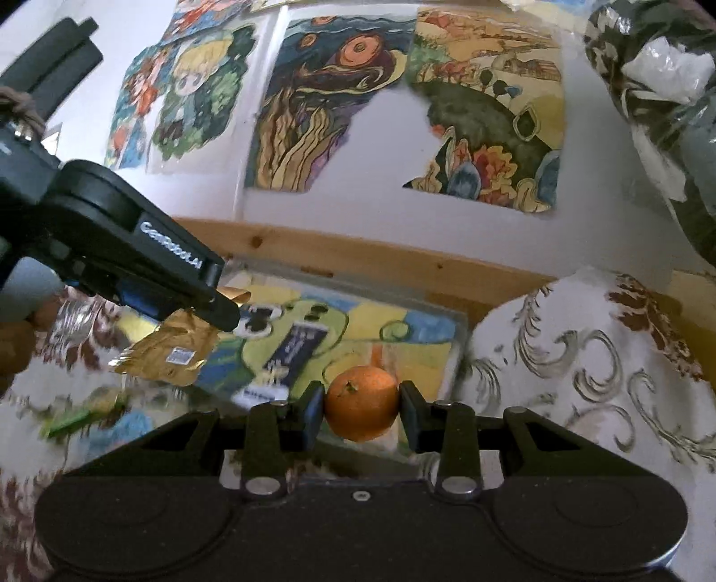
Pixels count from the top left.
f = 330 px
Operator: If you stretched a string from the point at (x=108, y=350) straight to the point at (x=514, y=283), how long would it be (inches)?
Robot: 20.6 inches
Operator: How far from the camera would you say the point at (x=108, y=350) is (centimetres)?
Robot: 31.5 centimetres
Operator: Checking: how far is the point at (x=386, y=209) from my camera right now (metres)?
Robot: 0.512 metres
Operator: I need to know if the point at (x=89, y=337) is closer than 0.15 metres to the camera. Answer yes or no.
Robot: no
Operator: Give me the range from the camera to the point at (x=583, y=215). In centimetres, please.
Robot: 42.4 centimetres
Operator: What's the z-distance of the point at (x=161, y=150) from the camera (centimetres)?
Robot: 60.5 centimetres
